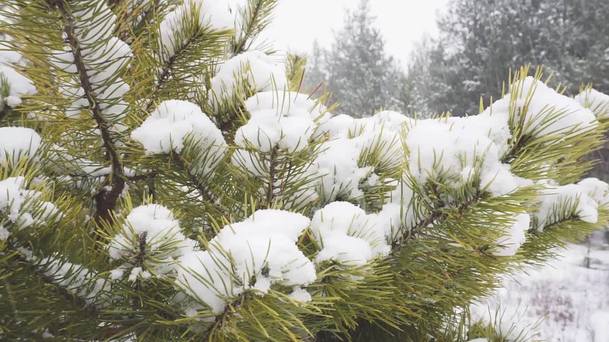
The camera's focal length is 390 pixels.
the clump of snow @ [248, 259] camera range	40.1 centimetres
